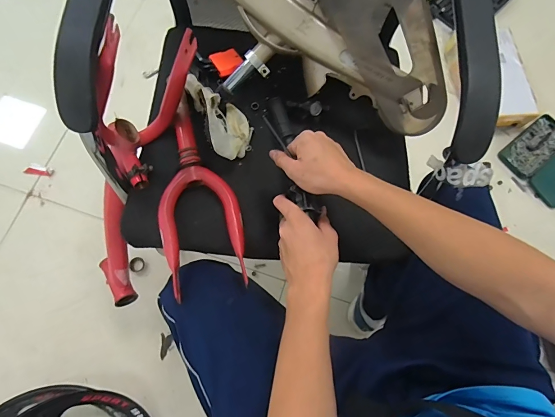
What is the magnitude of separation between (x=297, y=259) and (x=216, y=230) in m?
0.177

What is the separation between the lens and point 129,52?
1.139 metres

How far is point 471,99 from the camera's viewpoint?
41.7 centimetres

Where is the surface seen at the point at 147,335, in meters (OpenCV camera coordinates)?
(-0.348, 0.341, 0.917)

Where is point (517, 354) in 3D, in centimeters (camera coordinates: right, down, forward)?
(33.3, 20.3, 47.4)

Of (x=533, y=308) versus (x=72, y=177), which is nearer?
(x=533, y=308)

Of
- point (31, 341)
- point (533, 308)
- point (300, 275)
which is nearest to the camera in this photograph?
point (533, 308)

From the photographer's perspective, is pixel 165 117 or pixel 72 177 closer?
pixel 165 117

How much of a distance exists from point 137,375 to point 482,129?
94.3 cm

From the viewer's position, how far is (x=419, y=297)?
0.545m

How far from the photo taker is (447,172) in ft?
1.552

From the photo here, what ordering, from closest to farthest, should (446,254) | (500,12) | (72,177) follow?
(446,254) < (72,177) < (500,12)

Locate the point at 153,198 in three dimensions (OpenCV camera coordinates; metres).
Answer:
(-0.196, -0.015, 0.539)

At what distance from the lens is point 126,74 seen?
44.14 inches

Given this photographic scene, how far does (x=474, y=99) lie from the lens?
417mm

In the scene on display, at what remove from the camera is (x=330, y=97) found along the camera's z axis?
24.82 inches

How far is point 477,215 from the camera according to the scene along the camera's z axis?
53.5cm

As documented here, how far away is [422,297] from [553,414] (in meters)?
0.198

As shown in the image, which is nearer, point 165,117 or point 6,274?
point 165,117

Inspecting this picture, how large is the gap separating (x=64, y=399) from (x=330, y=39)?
2.857ft

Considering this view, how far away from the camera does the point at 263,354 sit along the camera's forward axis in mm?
448

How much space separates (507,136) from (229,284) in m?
1.110

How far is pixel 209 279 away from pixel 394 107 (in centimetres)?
38.7
